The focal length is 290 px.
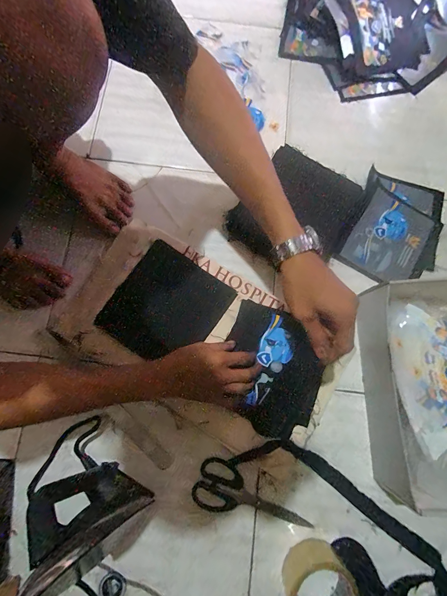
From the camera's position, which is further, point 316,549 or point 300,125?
point 300,125

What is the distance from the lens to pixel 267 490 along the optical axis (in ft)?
1.463

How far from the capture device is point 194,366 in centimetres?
47.3

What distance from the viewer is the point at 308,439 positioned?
0.462 meters

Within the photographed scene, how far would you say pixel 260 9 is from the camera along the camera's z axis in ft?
2.181

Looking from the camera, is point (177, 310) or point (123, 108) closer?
point (177, 310)

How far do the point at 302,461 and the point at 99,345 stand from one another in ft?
1.236

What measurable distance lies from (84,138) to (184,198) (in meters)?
0.236

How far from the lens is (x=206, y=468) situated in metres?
0.451

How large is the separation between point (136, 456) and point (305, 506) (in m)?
0.277

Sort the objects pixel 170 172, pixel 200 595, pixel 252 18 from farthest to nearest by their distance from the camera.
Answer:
pixel 252 18, pixel 170 172, pixel 200 595

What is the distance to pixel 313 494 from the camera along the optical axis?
449 millimetres

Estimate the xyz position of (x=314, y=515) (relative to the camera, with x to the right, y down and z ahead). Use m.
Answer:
(0.142, 0.339, 0.446)

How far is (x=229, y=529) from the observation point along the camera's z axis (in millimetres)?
446

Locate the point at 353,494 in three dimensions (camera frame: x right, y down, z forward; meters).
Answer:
(0.206, 0.311, 0.453)

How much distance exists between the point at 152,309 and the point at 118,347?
0.277 feet

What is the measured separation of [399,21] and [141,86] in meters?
0.559

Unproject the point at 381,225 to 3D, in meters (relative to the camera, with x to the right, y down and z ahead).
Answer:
(0.297, -0.136, 0.537)

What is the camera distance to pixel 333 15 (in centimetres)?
58.6

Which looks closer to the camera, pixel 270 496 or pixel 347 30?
pixel 270 496

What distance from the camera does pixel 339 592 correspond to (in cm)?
42.1

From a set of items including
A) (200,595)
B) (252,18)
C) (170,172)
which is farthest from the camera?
(252,18)

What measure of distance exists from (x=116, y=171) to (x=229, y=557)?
27.11 inches
